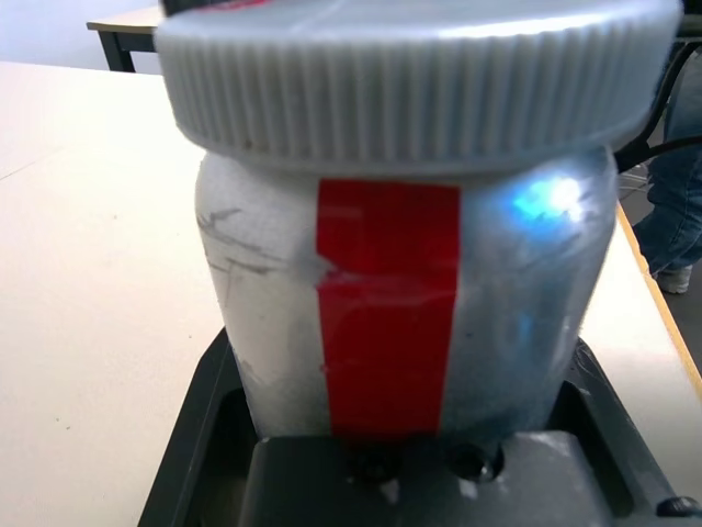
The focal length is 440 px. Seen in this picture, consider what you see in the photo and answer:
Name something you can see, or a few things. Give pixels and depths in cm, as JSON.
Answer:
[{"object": "red strip", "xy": [387, 320], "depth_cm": 5.6}]

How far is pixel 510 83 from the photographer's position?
0.05 metres

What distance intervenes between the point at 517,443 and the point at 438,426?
0.01 m

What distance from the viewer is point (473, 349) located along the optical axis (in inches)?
2.33

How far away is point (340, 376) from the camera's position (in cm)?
6.2

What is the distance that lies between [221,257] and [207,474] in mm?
37

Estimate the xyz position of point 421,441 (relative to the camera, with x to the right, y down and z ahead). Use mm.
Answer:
(11, 26, 64)

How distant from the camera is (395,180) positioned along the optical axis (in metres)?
0.05

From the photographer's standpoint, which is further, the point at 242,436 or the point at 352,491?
the point at 242,436

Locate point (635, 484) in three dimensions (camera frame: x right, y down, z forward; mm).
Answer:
(42, 32, 63)

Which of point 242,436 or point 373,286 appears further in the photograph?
point 242,436

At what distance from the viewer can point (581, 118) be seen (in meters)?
0.05

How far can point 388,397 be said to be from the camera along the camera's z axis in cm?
6.3

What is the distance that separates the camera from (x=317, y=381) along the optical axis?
0.06 m

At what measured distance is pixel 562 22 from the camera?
4.4cm

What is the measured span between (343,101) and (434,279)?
0.077ft

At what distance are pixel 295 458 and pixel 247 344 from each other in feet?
0.06
